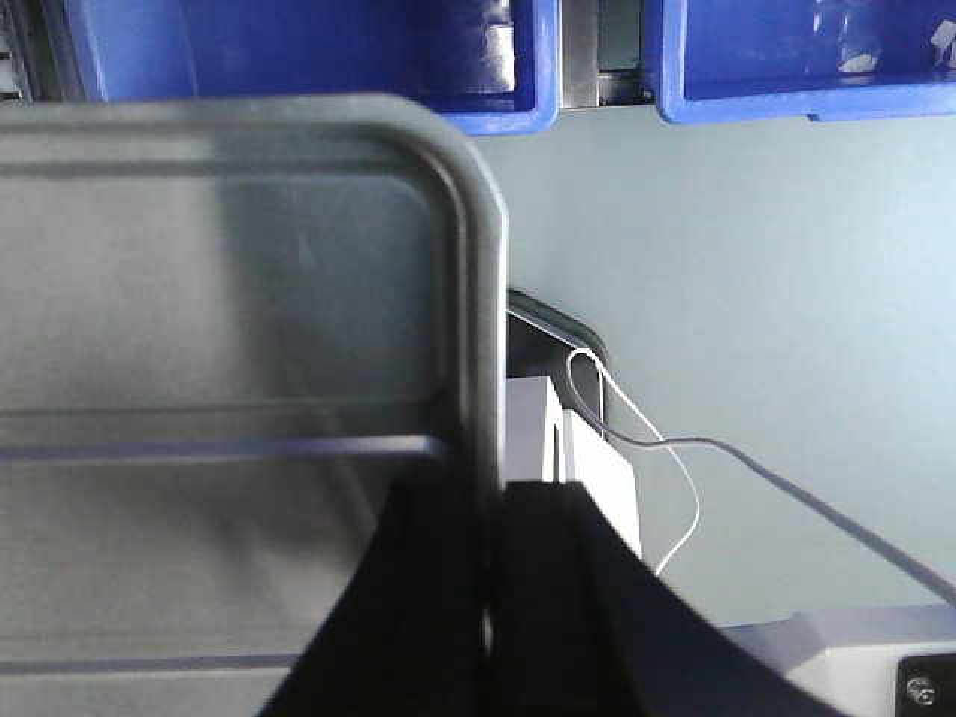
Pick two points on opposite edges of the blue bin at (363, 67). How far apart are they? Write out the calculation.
Physical size ≈ 32.4 cm
Endpoints: (78, 67), (557, 67)
Apparent size = 557 − 78 = 479 px
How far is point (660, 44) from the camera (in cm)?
51.4
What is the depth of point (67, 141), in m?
0.11
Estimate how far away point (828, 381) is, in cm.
107.0
